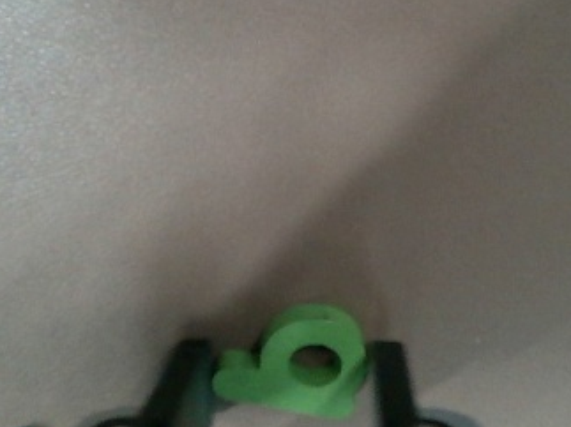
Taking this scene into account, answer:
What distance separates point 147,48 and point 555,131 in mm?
89

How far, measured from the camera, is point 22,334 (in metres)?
0.16

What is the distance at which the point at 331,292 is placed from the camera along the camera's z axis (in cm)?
15.8

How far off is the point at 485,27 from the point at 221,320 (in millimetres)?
87

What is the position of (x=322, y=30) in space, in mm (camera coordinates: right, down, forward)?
(8, -38, 138)

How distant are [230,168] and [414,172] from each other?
0.131ft

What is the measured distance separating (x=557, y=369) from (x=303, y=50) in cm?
9.8

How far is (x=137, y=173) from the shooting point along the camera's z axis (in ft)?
0.49

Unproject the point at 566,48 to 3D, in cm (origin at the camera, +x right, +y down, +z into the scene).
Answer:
(6.0, -3.5, 13.8)

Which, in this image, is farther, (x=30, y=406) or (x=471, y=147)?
(x=30, y=406)

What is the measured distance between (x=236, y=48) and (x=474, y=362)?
0.09 metres

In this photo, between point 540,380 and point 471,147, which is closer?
point 471,147

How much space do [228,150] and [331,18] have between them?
0.116 feet

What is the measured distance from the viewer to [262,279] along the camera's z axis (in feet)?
0.52

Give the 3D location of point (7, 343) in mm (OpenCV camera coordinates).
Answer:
(-62, 28, 162)

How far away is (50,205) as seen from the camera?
15.1cm

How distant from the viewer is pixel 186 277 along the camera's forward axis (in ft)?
0.51

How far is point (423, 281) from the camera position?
0.16 meters

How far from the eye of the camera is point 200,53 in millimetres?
139

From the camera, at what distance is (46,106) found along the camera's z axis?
0.14 m

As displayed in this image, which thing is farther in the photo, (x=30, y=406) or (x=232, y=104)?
(x=30, y=406)
